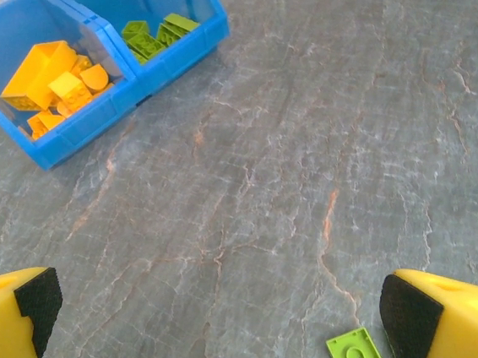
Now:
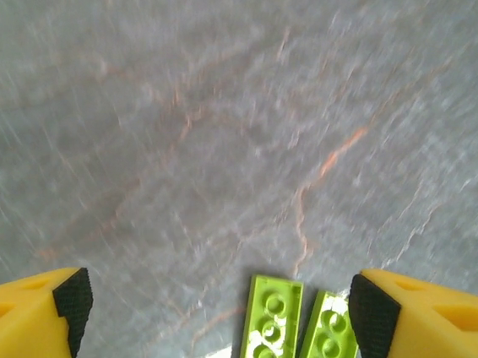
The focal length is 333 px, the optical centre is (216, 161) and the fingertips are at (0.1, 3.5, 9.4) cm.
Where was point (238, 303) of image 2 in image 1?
out of view
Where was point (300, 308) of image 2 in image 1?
[375, 348]
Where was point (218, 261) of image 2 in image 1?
[295, 348]
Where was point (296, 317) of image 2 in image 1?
out of view
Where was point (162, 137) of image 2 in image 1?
[207, 283]
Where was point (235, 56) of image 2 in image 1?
[222, 202]
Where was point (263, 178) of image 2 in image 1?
[288, 268]
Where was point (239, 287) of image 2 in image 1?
out of view
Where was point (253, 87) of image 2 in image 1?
[245, 213]
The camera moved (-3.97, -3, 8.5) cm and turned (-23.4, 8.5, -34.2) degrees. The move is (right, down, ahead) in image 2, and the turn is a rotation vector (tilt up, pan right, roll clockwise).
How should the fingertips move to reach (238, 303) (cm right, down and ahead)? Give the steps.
Match in image 1: out of view, so can't triangulate
Estimated depth ≈ 21.4 cm
Right of the camera = (x - centre x) × depth / focal length = (238 - 216) × 21.4 / 333 = 1.4 cm
Down from the camera = (y - centre y) × depth / focal length = (303 - 161) × 21.4 / 333 = 9.1 cm
From the fingertips = (right, down, depth) - fingertips = (1.4, 9.1, 21.4) - (0.1, 3.5, 9.4) = (1.3, 5.6, 12.0) cm
Is that point where the fingertips would close? no
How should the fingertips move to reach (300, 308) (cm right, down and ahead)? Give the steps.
Match in image 1: (375, 348)
Lens distortion: small
With the camera's turn undone = (375, 348) rotated by (23.4, -8.5, 34.2) degrees = (230, 230)
Parallax in y = 230 - 308 = -78 px
Pixels from centre = 230 - 161 = 69 px
Depth = (focal length × move down - pixels from centre × move ahead) / parallax = (333 × (-3) - 69 × 8.5) / (-78) = (-999 - 586.5) / (-78) = -1585.5 / (-78) = 20.3 cm
Right of the camera ≈ 5.2 cm
Down from the camera ≈ 9.1 cm
From the fingertips = (right, down, depth) - fingertips = (5.2, 9.1, 20.3) - (0.1, 3.5, 9.4) = (5.1, 5.6, 10.9) cm
Is that point where the fingertips would close? no
